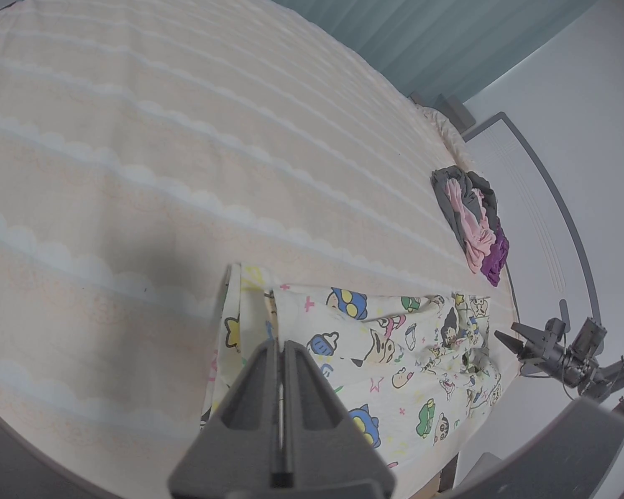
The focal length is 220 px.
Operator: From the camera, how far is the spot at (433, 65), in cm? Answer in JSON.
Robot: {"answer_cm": 108.6}
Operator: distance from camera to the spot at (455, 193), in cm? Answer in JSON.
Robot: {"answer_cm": 54.7}
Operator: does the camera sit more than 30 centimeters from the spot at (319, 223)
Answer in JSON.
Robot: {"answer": false}
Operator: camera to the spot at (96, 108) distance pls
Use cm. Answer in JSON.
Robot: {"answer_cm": 10.7}
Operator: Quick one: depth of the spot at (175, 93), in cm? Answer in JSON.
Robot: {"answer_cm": 16.3}
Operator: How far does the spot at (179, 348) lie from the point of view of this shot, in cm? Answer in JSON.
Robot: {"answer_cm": 11.2}
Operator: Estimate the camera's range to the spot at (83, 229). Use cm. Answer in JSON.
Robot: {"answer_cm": 9.1}
